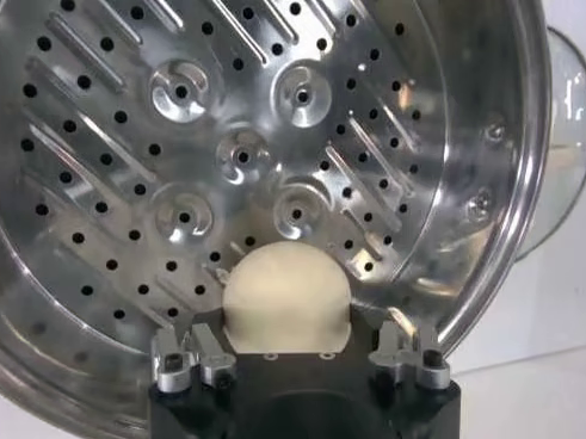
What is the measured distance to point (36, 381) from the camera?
0.17 meters

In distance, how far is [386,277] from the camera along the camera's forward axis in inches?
10.74

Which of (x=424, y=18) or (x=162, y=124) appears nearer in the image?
(x=162, y=124)

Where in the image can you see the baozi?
(284, 292)

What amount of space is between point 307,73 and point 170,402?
0.19 meters

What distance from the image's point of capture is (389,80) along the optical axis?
253 millimetres

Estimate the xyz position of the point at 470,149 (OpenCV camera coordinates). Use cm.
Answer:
(10.9, -4.3, 24.8)

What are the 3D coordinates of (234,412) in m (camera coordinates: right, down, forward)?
(-0.020, 0.064, 0.128)

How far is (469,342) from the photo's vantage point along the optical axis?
528mm

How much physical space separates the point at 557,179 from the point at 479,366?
264 mm

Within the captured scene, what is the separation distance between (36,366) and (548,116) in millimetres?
279

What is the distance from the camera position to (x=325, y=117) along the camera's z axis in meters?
0.25

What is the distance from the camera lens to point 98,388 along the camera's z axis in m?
0.19

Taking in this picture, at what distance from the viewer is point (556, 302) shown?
55.6 cm

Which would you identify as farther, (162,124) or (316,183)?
(316,183)

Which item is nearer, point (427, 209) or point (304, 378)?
point (304, 378)

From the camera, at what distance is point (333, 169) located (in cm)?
25.3

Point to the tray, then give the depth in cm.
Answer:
(233, 155), 23.5 cm
